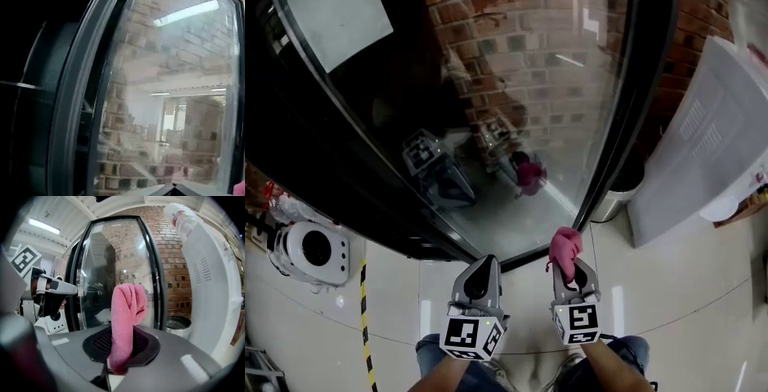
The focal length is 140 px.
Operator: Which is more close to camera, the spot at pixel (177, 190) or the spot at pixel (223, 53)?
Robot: The spot at pixel (177, 190) is nearer.
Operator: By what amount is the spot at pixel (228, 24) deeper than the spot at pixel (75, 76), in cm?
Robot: 16.8 cm farther.
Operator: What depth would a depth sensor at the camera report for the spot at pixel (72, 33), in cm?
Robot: The camera is 53.1 cm from the spot at pixel (72, 33).
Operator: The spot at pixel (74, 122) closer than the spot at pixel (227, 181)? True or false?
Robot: True.
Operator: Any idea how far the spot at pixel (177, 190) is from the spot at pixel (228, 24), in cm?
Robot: roughly 42.0 cm
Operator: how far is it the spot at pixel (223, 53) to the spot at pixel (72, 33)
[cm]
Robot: Approximately 51.8 cm.
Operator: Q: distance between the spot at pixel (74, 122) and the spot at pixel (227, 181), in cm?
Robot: Roughly 32.9 cm in a straight line.
